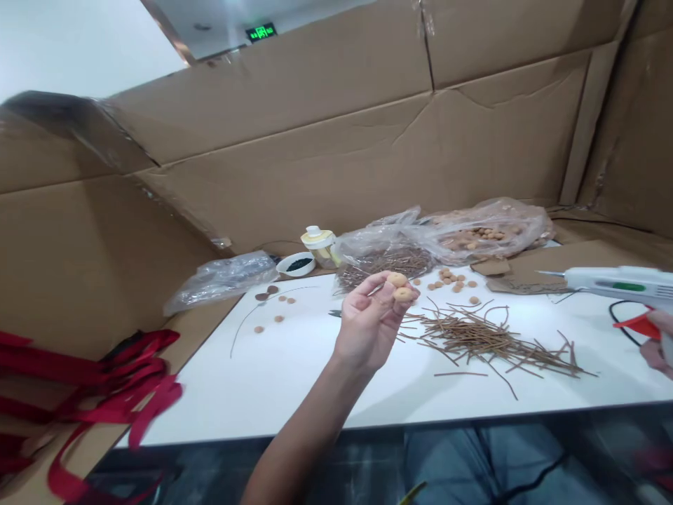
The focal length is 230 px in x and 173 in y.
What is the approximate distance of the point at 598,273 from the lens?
0.163 meters

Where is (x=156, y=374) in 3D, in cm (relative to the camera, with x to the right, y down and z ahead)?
(-34.5, 32.2, 54.1)

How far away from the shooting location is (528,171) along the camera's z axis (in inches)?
20.64

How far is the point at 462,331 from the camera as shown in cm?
34.2

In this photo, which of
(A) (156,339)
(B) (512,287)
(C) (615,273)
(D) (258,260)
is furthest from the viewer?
(D) (258,260)

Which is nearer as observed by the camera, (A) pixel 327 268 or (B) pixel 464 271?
(B) pixel 464 271

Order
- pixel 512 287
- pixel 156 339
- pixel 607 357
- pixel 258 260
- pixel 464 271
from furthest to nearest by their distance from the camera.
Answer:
1. pixel 258 260
2. pixel 156 339
3. pixel 464 271
4. pixel 512 287
5. pixel 607 357

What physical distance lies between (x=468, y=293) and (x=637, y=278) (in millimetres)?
282

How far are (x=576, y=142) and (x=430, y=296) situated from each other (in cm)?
62.9

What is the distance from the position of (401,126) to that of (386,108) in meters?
0.056

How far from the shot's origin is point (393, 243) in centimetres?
52.6

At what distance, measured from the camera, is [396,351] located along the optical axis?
14.71 inches

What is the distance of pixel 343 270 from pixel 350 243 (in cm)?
9.4

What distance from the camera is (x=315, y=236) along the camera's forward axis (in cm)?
62.9

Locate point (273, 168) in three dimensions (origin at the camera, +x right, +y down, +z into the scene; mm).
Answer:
(-178, -329, 718)

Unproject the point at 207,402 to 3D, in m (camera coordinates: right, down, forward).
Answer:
(-0.207, 0.333, 0.438)

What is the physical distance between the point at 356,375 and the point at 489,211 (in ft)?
1.566

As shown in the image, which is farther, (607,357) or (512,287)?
(512,287)

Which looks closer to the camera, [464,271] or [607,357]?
[607,357]

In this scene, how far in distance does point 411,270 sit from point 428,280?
4.9cm

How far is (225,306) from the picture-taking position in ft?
2.318

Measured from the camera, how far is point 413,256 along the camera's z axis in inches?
20.92

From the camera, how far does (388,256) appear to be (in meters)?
0.523
